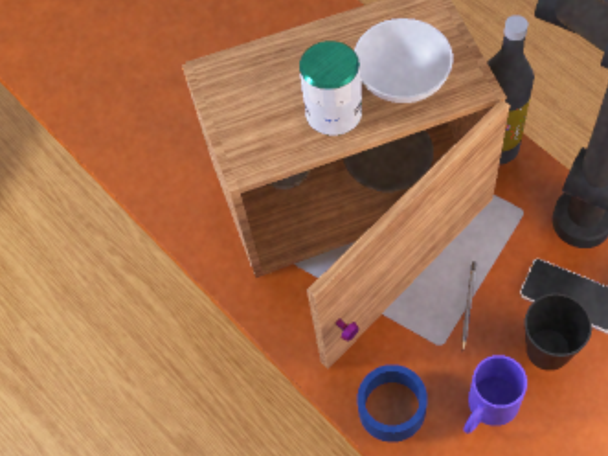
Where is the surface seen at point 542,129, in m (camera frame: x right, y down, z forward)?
(0.575, -0.237, 2.297)

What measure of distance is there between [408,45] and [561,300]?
1.341ft

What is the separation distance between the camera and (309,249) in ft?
4.819

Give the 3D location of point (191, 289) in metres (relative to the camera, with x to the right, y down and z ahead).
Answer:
(-0.245, 0.135, 2.179)

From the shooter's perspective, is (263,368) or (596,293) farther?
(263,368)

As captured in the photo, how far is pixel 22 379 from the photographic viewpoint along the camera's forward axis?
6.940 feet

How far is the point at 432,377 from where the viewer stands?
1.372m

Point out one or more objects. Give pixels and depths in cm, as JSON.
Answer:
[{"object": "bowl", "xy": [403, 59], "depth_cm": 130.8}, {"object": "phone", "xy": [575, 285], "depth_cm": 140.9}]

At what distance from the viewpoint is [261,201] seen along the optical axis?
59.61 inches

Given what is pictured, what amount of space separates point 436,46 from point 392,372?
1.467 ft

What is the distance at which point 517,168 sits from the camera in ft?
4.983

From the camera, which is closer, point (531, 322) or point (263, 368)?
point (531, 322)

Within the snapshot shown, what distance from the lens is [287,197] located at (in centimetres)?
151.3

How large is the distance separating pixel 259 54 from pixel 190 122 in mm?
307

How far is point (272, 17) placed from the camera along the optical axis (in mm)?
1698

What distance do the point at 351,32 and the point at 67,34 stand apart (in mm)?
605

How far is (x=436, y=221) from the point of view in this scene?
1341mm
